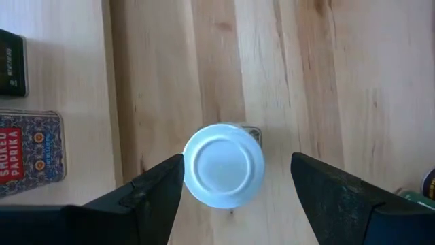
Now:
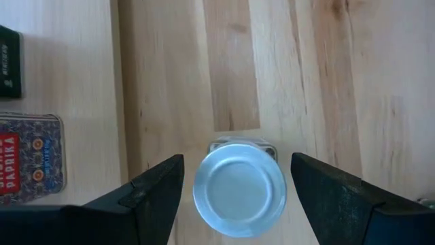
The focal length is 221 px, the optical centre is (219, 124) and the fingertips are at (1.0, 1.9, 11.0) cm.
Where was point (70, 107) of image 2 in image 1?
[68, 104]
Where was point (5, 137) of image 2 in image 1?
[9, 131]
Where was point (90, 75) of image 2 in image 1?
[85, 75]
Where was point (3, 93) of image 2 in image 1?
[8, 92]
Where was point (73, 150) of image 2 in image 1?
[72, 143]
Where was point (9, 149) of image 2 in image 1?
[13, 141]
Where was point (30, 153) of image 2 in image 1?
[32, 145]
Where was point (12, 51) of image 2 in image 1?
[16, 53]
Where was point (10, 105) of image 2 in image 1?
[14, 102]
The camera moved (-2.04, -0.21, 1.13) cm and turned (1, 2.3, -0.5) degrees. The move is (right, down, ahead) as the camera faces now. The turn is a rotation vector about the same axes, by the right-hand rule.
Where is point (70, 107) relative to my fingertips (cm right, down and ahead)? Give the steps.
In image 1: (68, 104)
Lens distortion: small
Corrected for the turn = (68, 104) rotated by (-1, -2.3, 0.5) degrees = (55, 106)
Shift in x = 55 - 70 = -15 px
Pixels from centre = 55 - 219 = -164 px
Depth = (focal length · move right - pixels from centre · move ahead) / shift = (221 · (-2.04) - (-164) · 1.13) / (-15) = (-450.84 - (-185.32)) / (-15) = -265.52 / (-15) = 17.7 cm
Right of the camera ≈ -12.1 cm
Down from the camera ≈ -1.4 cm
From the fingertips = (right, down, depth) - fingertips = (-12.1, -1.4, 17.7) - (1.0, 1.9, 11.0) = (-13.1, -3.3, 6.7) cm
Would closing now pinch that exact spot? no
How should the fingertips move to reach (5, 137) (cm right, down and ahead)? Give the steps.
In image 1: (9, 131)
Lens distortion: small
Corrected for the turn = (9, 131) rotated by (-1, -2.3, 0.5) degrees = (-9, 133)
Shift in x = -9 - 5 = -14 px
Pixels from centre = -9 - 219 = -228 px
Depth = (focal length · move right - pixels from centre · move ahead) / shift = (221 · (-2.04) - (-228) · 1.13) / (-14) = (-450.84 - (-257.64)) / (-14) = -193.2 / (-14) = 13.8 cm
Right of the camera ≈ -13.6 cm
Down from the camera ≈ 0.8 cm
From the fingertips = (right, down, depth) - fingertips = (-13.6, 0.8, 13.8) - (1.0, 1.9, 11.0) = (-14.6, -1.1, 2.8) cm
Would closing now pinch that exact spot? no
